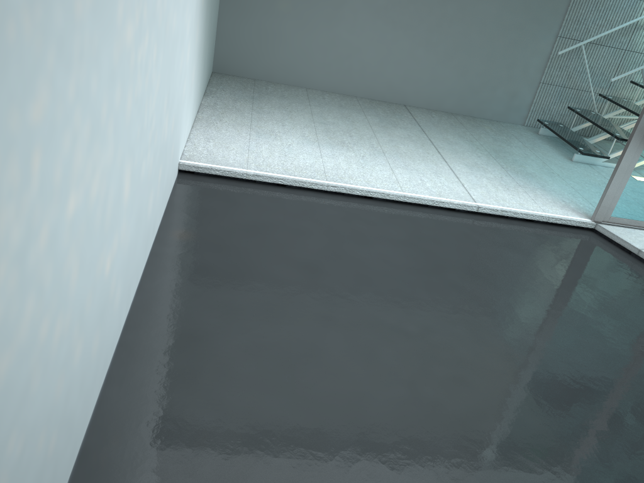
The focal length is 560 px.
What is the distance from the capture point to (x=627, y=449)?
5.90 feet

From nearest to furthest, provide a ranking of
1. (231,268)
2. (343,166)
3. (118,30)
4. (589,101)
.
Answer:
(118,30), (231,268), (343,166), (589,101)

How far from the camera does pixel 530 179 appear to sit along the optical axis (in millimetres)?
3814

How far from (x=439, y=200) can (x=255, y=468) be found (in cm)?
206

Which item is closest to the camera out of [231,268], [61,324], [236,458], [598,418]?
[61,324]

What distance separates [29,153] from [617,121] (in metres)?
5.48

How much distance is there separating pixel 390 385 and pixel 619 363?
1017 mm

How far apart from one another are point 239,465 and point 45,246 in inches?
32.9

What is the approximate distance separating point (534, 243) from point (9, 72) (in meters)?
2.83

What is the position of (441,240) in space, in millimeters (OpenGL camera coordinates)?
(612, -94, -2862)

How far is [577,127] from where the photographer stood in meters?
4.96

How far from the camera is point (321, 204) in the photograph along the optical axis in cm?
296

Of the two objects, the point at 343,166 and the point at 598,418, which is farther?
the point at 343,166

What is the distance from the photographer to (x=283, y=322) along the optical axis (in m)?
2.03

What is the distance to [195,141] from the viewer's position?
3237mm

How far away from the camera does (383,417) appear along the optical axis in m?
1.71

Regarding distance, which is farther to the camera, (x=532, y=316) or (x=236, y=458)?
(x=532, y=316)

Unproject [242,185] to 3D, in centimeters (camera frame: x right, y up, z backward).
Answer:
(-43, 20, -298)

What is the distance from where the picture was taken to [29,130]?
798mm

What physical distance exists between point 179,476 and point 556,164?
3.73m

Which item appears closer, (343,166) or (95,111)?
(95,111)

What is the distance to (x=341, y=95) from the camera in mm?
4813

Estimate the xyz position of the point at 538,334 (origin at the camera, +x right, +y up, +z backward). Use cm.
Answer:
(88, -46, -228)
